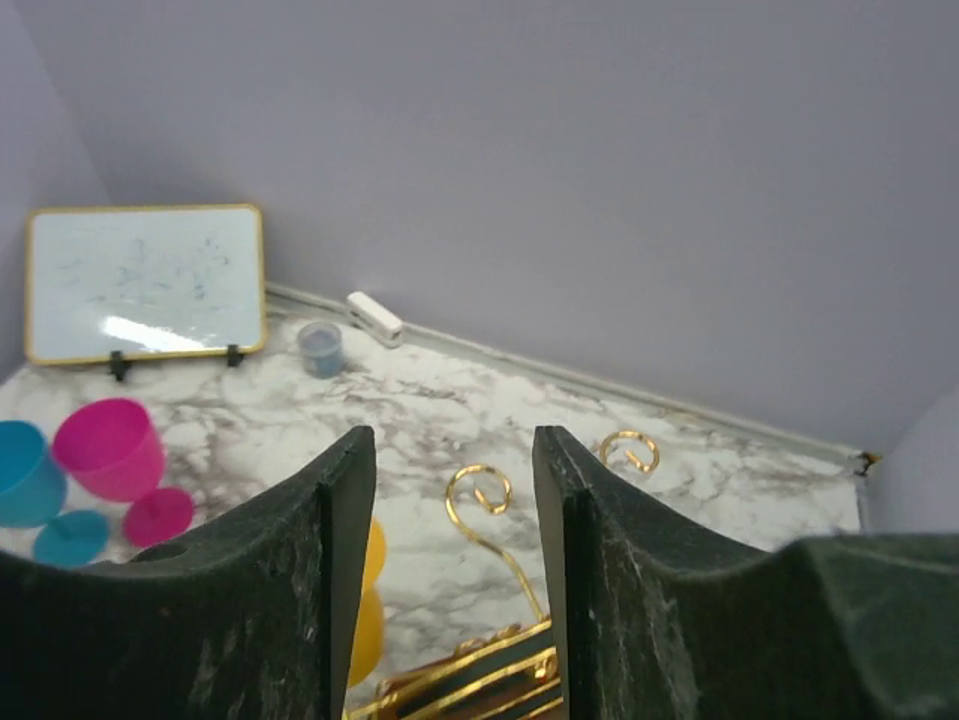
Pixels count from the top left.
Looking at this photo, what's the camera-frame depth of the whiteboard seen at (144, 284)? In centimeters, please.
79.0
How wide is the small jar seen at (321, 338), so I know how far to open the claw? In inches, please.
2.1
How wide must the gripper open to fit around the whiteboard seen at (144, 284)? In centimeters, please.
20.8
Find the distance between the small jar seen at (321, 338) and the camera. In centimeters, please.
79.9
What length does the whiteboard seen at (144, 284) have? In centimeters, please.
30.0
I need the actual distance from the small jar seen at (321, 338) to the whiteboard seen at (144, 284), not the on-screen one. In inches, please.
9.8
